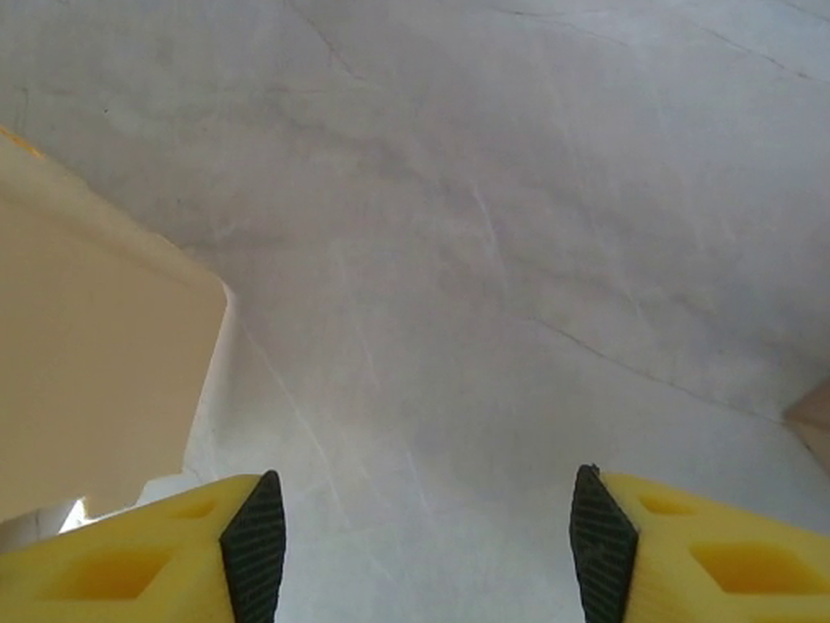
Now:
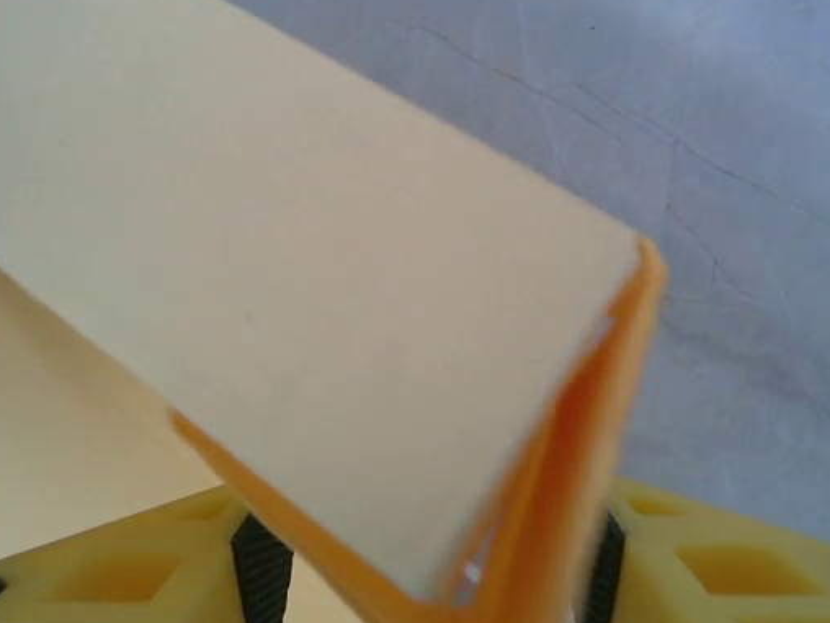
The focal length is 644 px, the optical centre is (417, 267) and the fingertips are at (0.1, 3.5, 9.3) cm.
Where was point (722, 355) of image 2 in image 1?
[338, 142]
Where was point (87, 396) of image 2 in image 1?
out of view
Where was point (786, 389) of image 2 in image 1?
[397, 170]
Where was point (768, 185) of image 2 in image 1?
out of view
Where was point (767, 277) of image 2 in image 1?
[380, 60]
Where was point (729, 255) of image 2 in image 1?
[345, 41]
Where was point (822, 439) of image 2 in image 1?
[428, 213]
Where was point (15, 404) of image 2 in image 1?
out of view
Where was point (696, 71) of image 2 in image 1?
out of view
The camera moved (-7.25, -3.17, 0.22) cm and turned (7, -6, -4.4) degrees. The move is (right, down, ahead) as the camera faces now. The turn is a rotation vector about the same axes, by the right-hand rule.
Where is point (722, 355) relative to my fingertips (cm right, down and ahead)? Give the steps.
In image 1: (338, 142)
Lens distortion: small
With the camera's turn undone = (338, 142) rotated by (-7, 6, 4.4) degrees = (413, 220)
Parallax in x = 413 - 722 = -309 px
Pixels from centre = 413 - 417 = -4 px
Depth = (focal length * move right - pixels from centre * move ahead) / parallax = (644 * (-7.25) - (-4) * 0.22) / (-309) = (-4669 - (-0.88)) / (-309) = -4668.12 / (-309) = 15.1 cm
Right of the camera = (x - centre x) * depth / focal length = (722 - 417) * 15.1 / 644 = 7.2 cm
Down from the camera = (y - centre y) * depth / focal length = (355 - 267) * 15.1 / 644 = 2.1 cm
From the fingertips = (right, down, depth) - fingertips = (7.2, 2.1, 15.1) - (0.1, 3.5, 9.3) = (7.1, -1.4, 5.8) cm
Between the fingers? no
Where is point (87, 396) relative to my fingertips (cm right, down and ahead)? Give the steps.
In image 1: out of view, so can't triangulate
Depth ~ 17.5 cm
Right of the camera = (x - centre x) * depth / focal length = (87 - 417) * 17.5 / 644 = -9.0 cm
Down from the camera = (y - centre y) * depth / focal length = (396 - 267) * 17.5 / 644 = 3.5 cm
From the fingertips = (right, down, depth) - fingertips = (-9.0, 3.5, 17.5) - (0.1, 3.5, 9.3) = (-9.1, 0.0, 8.2) cm
Between the fingers? no
